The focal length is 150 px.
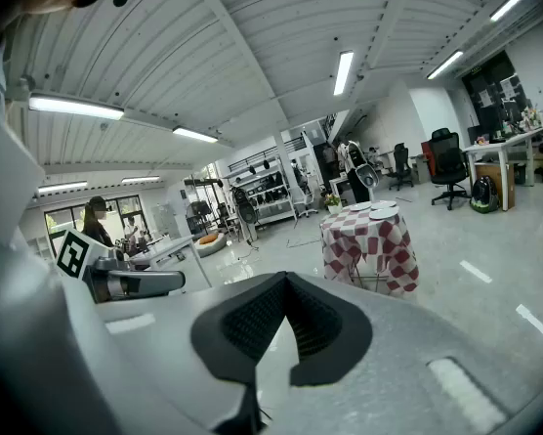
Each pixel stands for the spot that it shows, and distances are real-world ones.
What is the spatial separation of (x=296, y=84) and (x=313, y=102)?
108.6 cm

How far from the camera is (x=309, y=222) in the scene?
3347 millimetres

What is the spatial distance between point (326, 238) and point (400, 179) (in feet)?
12.585

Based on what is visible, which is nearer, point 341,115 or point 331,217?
point 331,217

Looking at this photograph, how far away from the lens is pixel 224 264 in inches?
104.33

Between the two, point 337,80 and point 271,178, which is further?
point 271,178

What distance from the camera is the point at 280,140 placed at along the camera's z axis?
13.100 ft

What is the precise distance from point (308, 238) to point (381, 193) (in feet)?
8.384

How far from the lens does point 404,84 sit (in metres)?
1.916

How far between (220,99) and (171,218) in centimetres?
508.3

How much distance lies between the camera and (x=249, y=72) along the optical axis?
1.698 m

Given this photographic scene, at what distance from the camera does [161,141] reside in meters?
2.776

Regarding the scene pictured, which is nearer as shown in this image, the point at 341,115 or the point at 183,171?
the point at 341,115

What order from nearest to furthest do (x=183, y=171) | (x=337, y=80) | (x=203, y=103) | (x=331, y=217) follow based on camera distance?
(x=331, y=217) < (x=337, y=80) < (x=203, y=103) < (x=183, y=171)

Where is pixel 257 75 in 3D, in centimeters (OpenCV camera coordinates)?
(-26.9, -211.5, 166.2)

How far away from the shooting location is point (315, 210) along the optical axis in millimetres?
3886

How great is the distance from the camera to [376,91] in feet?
8.759

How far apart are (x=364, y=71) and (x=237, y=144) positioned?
398.8 cm

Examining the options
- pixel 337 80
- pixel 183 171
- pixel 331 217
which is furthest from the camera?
pixel 183 171

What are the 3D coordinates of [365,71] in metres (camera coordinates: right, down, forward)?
(1.772, -2.789, 1.709)

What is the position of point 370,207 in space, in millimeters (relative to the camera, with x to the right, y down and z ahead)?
(628, -52, 819)

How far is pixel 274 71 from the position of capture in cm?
179.7

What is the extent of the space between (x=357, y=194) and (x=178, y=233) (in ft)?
21.272
